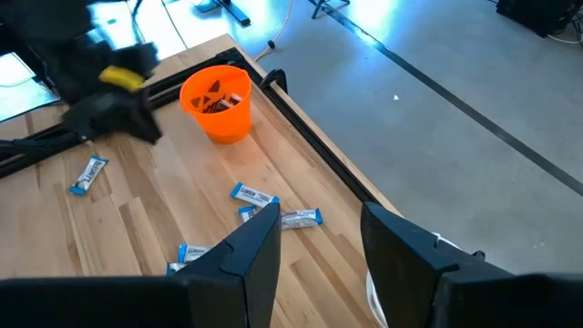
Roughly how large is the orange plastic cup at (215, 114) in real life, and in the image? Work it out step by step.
True span ~ 16.8 cm
Opposite edges: (215, 66), (215, 141)
Span in the image = 141 - 66 = 75 px
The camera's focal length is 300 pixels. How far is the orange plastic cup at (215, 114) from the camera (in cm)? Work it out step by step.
Depth = focal length * true span / span in the image = 300 * 16.8 / 75 = 67.2 cm
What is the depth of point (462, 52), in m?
2.17
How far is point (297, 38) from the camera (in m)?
2.35
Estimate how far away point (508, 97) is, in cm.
189.4
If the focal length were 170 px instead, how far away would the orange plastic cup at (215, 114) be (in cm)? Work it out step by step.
Depth = focal length * true span / span in the image = 170 * 16.8 / 75 = 38.1 cm
